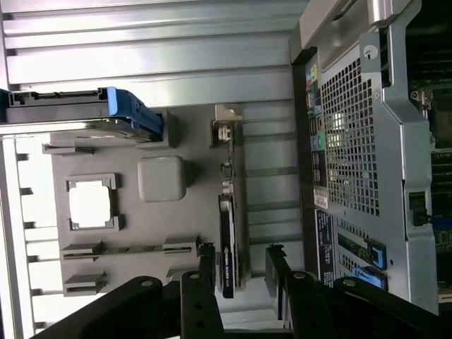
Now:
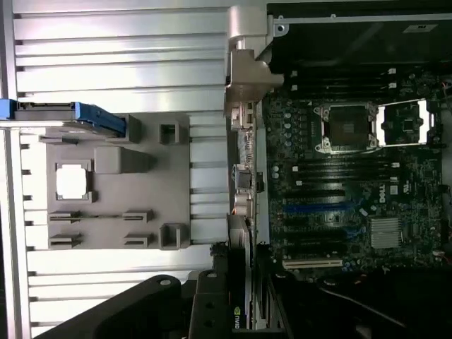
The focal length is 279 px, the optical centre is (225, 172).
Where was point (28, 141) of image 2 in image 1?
[27, 150]
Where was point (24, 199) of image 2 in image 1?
[25, 227]
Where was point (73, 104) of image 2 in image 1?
[104, 91]
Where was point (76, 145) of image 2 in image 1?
[93, 154]
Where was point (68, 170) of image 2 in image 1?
[85, 189]
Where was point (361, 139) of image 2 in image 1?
out of view
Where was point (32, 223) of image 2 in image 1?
[37, 258]
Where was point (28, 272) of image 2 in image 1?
[35, 323]
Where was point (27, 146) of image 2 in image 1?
[26, 156]
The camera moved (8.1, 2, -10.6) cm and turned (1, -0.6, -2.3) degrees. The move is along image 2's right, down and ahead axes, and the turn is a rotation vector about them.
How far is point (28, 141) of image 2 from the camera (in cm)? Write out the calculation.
Match in image 1: (27, 150)
Lens distortion: small
With the camera's turn undone = (27, 150) rotated by (-1, 0.6, 2.3) degrees = (33, 147)
Shift in y = 147 − 141 = 6 px, too small to triangulate
Depth by eye ≈ 42.9 cm
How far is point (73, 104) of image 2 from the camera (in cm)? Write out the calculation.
Match in image 1: (104, 91)
Lens distortion: small
With the camera's turn undone = (104, 91) rotated by (-1, 0.6, 2.3) degrees = (111, 92)
Shift in x = 111 − 73 = 38 px
Pixels from centre = 111 − 225 = -114 px
Depth = (focal length × move right − pixels from centre × move ahead) / shift = (279 × 8.1 − (-114) × (-10.6)) / 38 = (2259.9 − 1208.4) / 38 = 1051.5 / 38 = 27.7 cm
